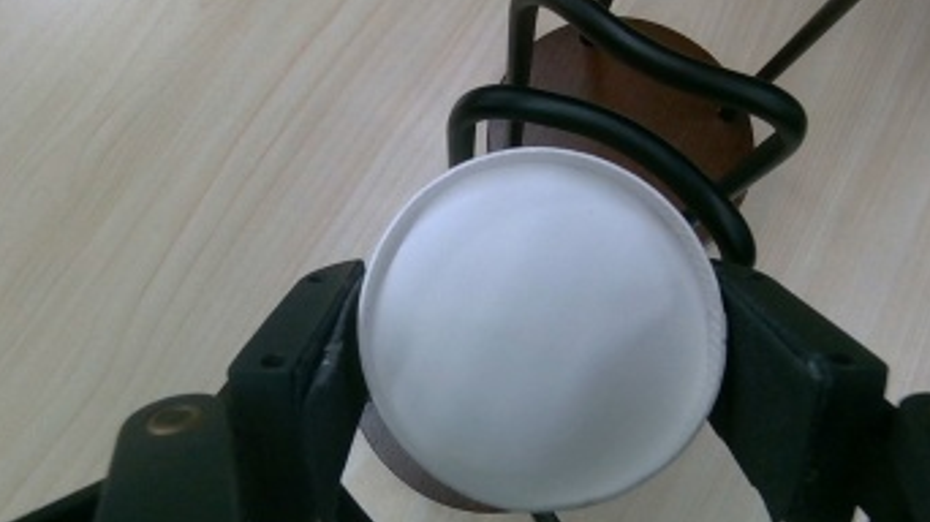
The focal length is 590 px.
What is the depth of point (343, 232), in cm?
23.7
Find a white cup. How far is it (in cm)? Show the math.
Location: (537, 324)
Edge pixels: (360, 328), (724, 328)
Size in pixels = 724 − 360 = 364 px
True size ≈ 5.1 cm
Distance = focal length × true size ÷ size in pixels = 590 × 5.1 ÷ 364 = 8.3 cm
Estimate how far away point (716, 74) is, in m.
0.11
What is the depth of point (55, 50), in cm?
25.0
